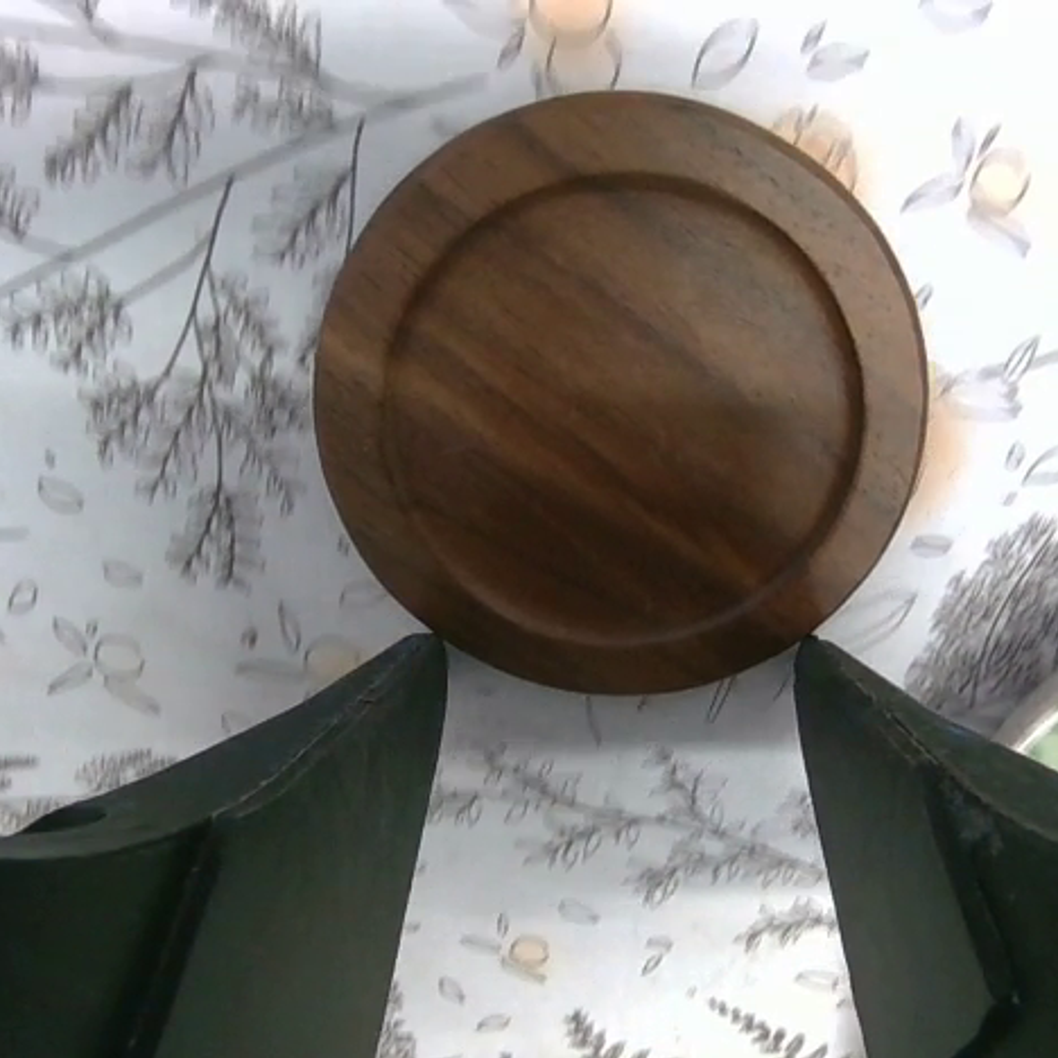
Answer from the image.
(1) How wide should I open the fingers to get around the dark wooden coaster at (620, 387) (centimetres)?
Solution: 8.9
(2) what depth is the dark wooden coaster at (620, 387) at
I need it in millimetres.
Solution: 129
